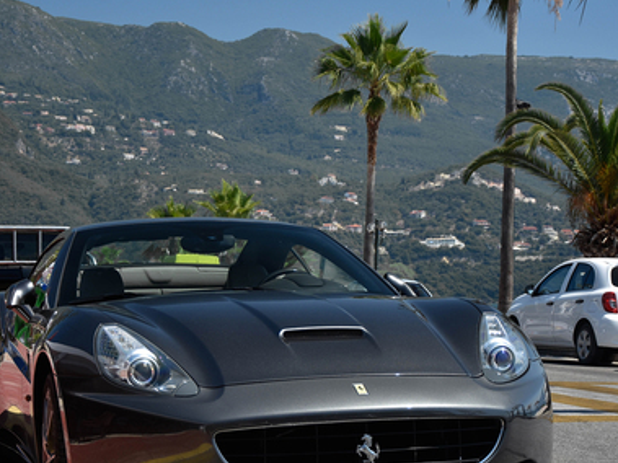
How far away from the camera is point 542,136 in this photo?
27008 millimetres

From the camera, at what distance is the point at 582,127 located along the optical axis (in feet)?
86.3

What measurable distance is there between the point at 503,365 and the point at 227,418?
1.20 m

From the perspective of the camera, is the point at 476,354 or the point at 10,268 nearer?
the point at 476,354

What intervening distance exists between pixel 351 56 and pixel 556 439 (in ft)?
102

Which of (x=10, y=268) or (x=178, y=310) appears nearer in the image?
(x=178, y=310)

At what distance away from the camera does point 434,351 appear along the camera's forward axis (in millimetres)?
4222

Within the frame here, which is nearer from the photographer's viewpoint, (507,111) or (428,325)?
(428,325)

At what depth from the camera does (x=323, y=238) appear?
577 cm

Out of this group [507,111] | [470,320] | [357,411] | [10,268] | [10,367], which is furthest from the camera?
[507,111]

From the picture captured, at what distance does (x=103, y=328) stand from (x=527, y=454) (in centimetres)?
174

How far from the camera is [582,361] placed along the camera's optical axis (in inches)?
675

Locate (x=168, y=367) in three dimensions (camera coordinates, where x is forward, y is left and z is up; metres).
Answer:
(3.98, 0.52, -0.50)

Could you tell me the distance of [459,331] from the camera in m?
4.42

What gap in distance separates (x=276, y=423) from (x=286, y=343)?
0.44 metres

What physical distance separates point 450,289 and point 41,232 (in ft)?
188

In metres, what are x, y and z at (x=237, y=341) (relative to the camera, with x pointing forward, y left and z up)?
(4.11, 0.27, -0.42)

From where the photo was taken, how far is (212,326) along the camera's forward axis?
4232 millimetres

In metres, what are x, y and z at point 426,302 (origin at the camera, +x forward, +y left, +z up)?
(4.84, -0.53, -0.32)

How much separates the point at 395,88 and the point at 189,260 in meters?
32.1

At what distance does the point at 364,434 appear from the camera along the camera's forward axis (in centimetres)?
390

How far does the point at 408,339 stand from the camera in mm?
4274

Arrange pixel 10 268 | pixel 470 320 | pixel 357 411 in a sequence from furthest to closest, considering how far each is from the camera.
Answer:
pixel 10 268
pixel 470 320
pixel 357 411
